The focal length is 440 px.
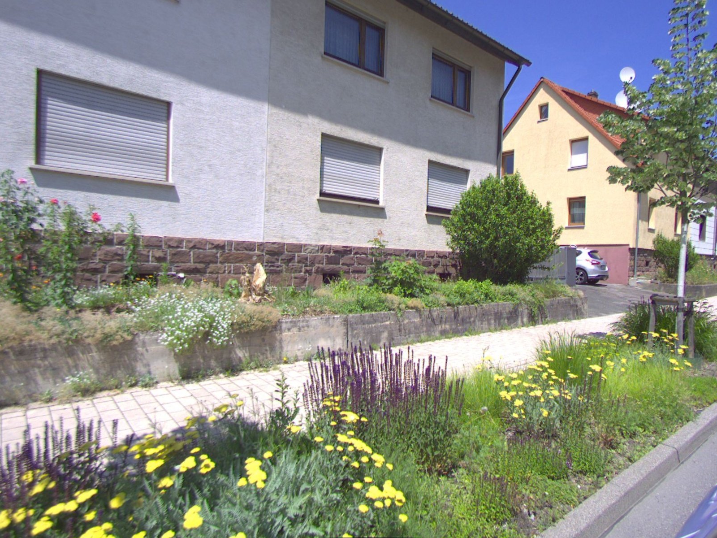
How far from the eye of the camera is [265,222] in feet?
28.1

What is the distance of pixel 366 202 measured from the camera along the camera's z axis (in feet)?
32.7

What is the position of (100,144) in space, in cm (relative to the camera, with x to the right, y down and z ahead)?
(-392, -183, 688)

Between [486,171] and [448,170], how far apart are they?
155 cm

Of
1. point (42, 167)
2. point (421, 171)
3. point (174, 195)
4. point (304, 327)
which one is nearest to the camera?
point (304, 327)

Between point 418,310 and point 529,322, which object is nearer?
point 418,310

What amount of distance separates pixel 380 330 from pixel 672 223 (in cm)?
2268

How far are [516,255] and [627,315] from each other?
127 inches

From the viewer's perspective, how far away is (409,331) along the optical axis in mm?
7057

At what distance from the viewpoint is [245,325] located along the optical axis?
5.29 m

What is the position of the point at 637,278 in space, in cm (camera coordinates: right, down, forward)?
(1260, 40, 1971)

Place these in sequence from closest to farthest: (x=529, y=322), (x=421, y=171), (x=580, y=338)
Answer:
1. (x=580, y=338)
2. (x=529, y=322)
3. (x=421, y=171)

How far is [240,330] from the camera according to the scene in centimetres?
528

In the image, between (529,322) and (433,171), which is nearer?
(529,322)

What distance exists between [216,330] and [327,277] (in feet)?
15.9

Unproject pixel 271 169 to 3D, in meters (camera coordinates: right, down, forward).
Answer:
(-1.65, -1.85, 8.58)

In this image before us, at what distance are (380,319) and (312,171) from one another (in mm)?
3851

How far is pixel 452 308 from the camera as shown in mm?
7723

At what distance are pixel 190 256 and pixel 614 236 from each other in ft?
63.9

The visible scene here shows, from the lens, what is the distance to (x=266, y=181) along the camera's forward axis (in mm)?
8522

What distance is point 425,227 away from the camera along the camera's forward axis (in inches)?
446

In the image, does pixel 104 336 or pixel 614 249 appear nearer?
pixel 104 336

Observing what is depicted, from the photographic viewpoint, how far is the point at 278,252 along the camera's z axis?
8.69 metres
